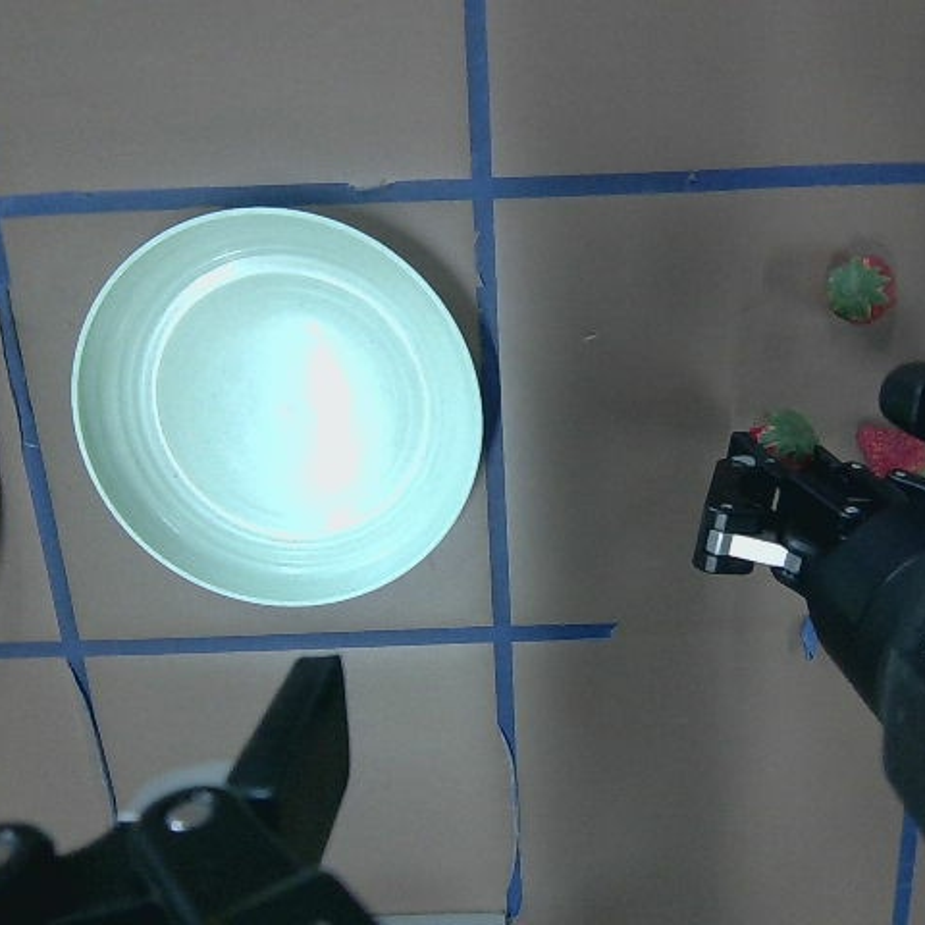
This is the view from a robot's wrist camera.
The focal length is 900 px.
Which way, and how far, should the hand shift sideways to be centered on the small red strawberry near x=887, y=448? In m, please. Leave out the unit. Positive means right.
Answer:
+0.151
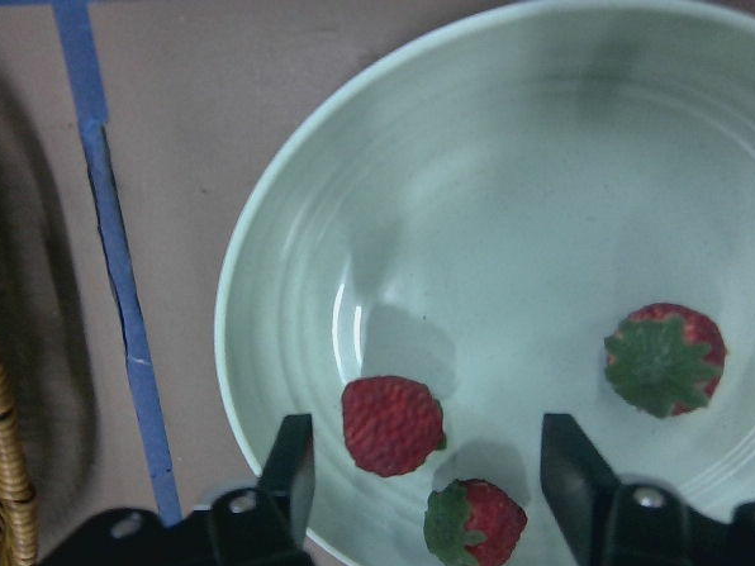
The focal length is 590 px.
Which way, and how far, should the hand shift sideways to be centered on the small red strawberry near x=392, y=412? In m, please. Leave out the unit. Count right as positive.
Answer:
-0.010
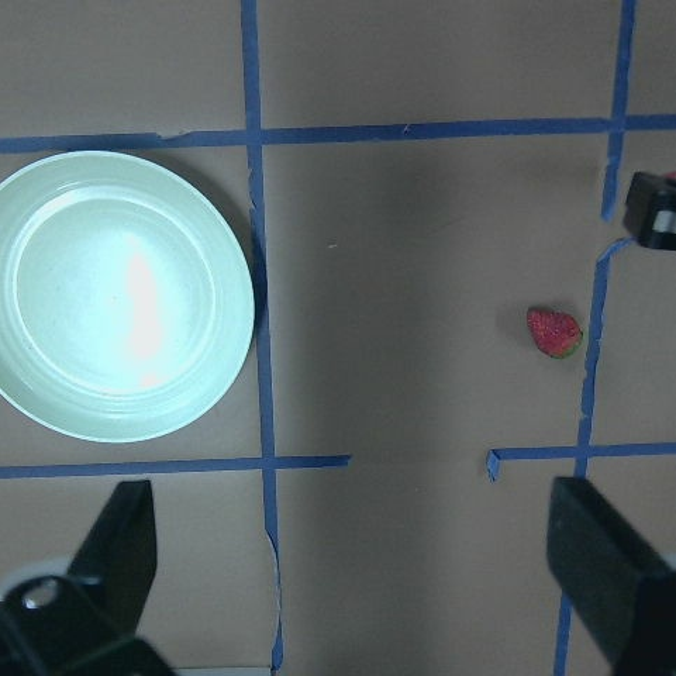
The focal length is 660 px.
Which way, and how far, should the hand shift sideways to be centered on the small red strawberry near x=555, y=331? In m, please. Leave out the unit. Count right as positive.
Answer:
+0.154
